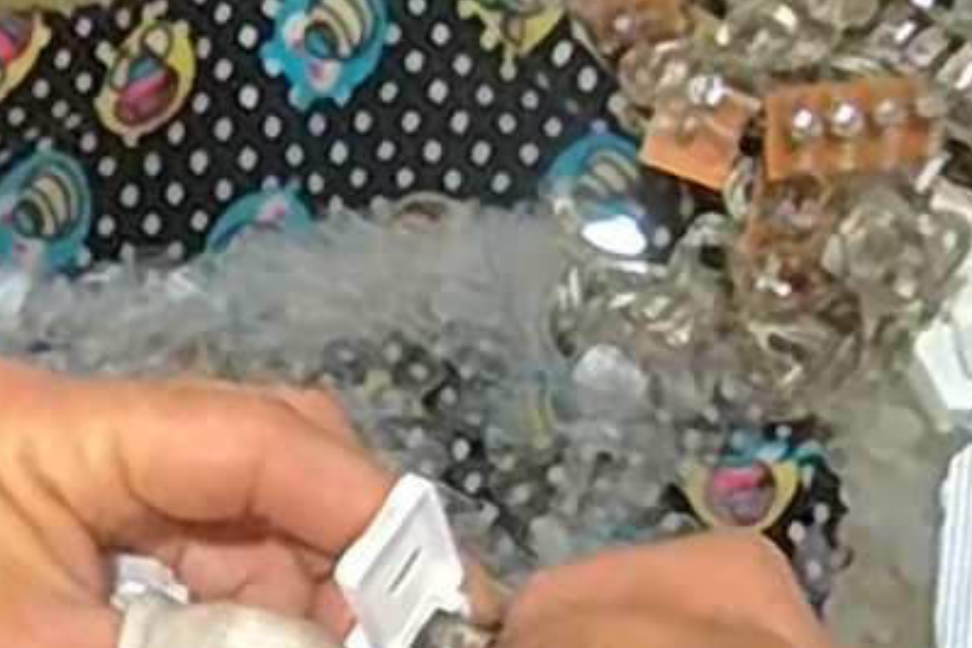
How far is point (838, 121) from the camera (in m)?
0.403
